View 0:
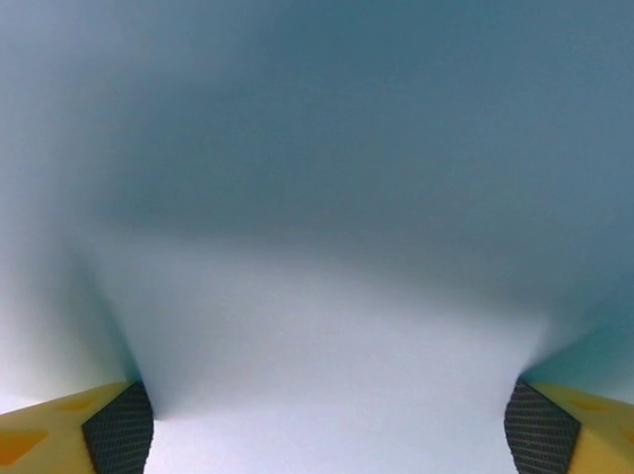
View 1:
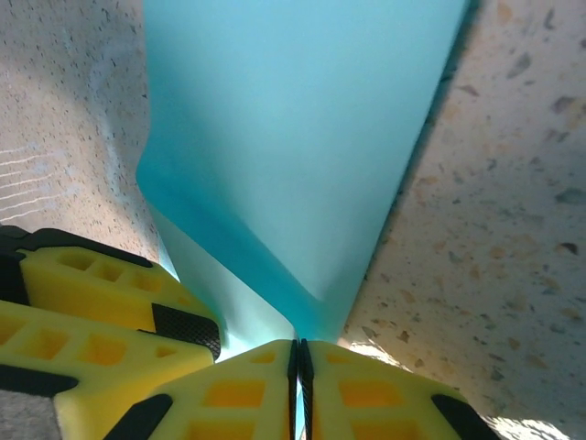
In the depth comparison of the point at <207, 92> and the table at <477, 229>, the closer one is the table at <477, 229>.
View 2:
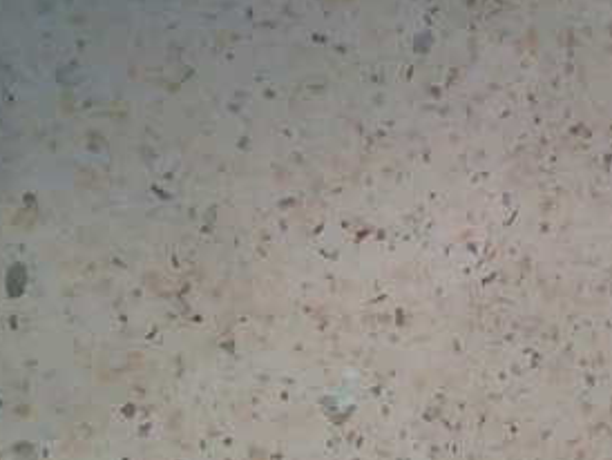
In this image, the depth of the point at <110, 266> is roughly 15.0 centimeters.
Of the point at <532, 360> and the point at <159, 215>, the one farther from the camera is the point at <532, 360>.
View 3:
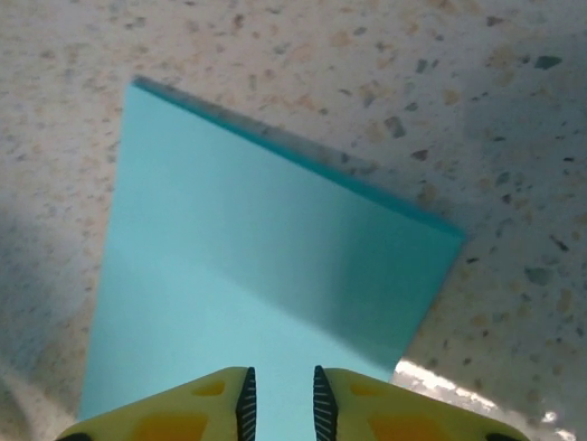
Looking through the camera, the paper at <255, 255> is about 11.4 centimeters away.
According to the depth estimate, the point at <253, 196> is 11.1 centimeters from the camera.
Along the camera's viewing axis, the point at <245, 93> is 10.5 centimeters out.
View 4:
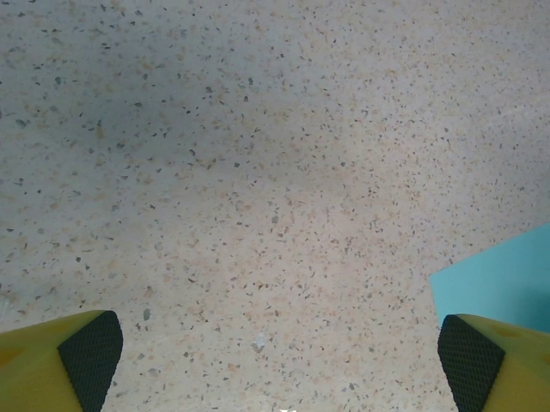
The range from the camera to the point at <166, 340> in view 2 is 15.6 centimeters.
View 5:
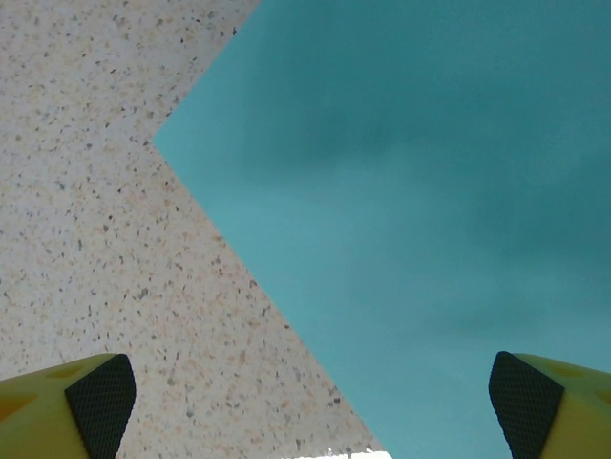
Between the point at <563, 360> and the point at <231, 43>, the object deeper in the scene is the point at <231, 43>.
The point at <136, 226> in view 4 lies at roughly 16.7 centimeters from the camera.
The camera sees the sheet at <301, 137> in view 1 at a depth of 8.3 centimeters.
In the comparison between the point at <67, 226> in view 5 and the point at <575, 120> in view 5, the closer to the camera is the point at <575, 120> in view 5.
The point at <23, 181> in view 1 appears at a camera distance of 32.6 centimeters.
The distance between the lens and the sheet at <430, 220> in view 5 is 13.2 centimeters.
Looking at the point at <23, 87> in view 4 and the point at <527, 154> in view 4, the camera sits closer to the point at <23, 87> in view 4.
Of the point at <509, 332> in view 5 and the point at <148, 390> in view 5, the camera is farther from the point at <148, 390> in view 5.
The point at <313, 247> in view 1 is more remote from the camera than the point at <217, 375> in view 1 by 2.3 centimeters.
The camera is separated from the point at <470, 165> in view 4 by 28.0 centimeters.
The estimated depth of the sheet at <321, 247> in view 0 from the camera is 7.4 centimeters.
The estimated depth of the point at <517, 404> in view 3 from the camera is 9.3 centimeters.
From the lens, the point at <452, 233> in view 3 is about 9.1 centimeters away.
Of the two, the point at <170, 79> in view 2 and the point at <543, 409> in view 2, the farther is the point at <543, 409> in view 2.
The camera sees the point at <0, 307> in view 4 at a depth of 14.1 centimeters.
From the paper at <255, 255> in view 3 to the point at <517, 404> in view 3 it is 6.8 centimeters.
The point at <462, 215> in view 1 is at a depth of 6.4 centimeters.
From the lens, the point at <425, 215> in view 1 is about 6.9 centimeters away.
